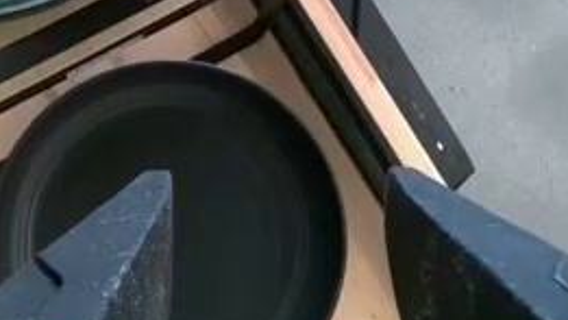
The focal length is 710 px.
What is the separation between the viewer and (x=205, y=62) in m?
0.404

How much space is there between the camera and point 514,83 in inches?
56.79

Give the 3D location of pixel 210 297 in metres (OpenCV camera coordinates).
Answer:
(-0.043, 0.077, 0.410)

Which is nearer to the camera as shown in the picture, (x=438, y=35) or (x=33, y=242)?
(x=33, y=242)

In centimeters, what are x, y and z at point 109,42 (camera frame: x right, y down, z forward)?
(-6.5, -4.3, 25.4)

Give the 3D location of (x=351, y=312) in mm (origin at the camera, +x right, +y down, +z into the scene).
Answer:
(38, 89, 435)

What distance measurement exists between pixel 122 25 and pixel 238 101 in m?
0.172

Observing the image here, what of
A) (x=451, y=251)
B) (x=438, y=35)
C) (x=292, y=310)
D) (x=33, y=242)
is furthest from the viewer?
(x=438, y=35)

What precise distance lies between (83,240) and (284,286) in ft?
1.130

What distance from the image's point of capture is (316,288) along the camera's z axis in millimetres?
410

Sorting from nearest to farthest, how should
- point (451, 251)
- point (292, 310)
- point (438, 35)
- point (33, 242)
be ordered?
point (451, 251) → point (33, 242) → point (292, 310) → point (438, 35)

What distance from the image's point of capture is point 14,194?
1.242 feet

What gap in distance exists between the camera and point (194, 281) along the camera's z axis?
0.409 m

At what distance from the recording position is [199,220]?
0.413 meters

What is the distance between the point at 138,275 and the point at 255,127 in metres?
0.344

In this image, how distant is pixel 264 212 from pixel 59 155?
0.402ft

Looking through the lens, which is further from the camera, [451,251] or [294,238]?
[294,238]

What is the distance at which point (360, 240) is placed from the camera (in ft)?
1.444

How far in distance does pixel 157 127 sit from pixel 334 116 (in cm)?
10.6

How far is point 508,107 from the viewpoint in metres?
1.432

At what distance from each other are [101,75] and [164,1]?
15.9 cm

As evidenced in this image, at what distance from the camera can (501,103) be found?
1431 millimetres
